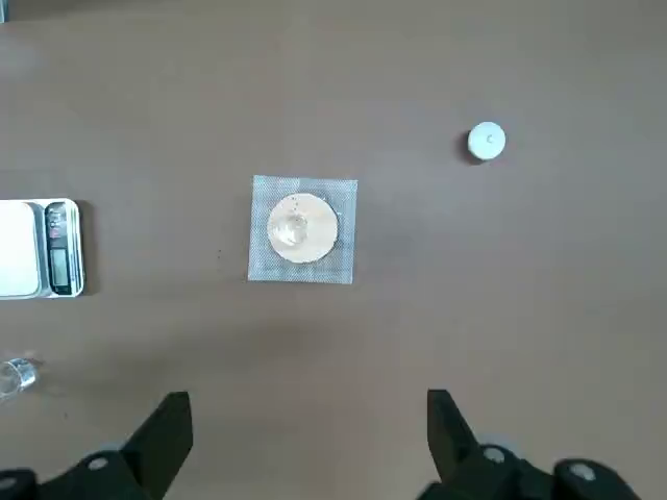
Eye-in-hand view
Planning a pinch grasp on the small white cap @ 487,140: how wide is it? Best guess: 5.2 centimeters.
